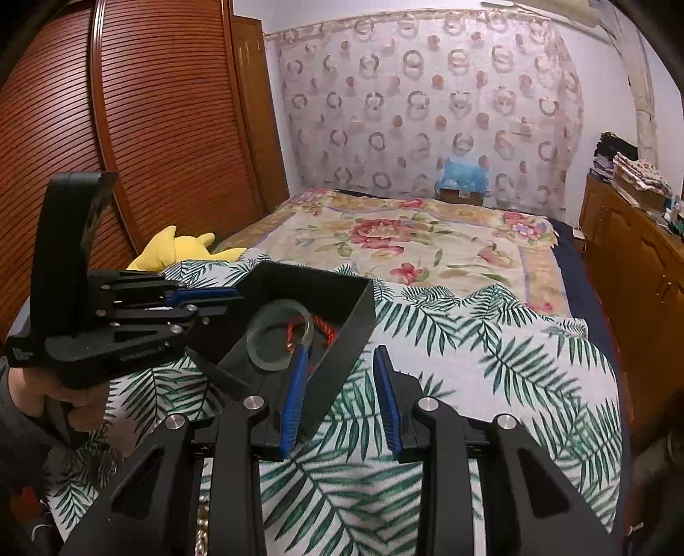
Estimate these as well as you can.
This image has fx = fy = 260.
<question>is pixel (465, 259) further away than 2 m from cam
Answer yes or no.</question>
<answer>No.</answer>
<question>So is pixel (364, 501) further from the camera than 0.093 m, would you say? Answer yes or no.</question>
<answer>Yes.</answer>
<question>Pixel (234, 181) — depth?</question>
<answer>1.144 m.</answer>
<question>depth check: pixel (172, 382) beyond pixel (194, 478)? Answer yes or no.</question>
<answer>Yes.</answer>
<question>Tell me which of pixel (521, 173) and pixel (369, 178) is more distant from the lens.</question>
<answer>Pixel (369, 178).</answer>
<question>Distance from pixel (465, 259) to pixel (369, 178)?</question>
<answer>1.400 m.</answer>
